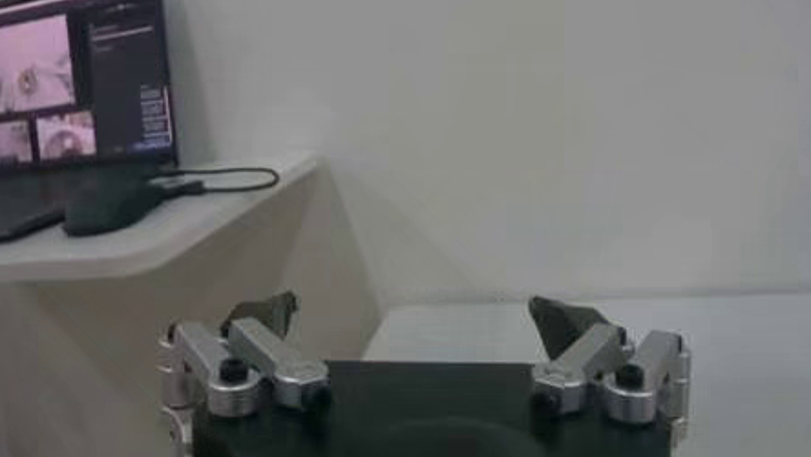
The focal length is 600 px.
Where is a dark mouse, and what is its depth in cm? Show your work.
Location: (110, 203)
Opposite edges: (64, 217), (165, 192)
Size in the image = √((165 - 64)² + (217 - 192)²) = 104 px
Real size ≈ 9.3 cm
Depth = focal length · real size / size in the image = 600 · 9.3 / 104 = 53.7 cm
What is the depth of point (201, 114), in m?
0.797
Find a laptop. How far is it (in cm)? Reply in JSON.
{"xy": [63, 64], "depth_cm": 80.5}
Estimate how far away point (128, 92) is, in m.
0.776
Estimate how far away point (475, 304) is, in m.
0.728
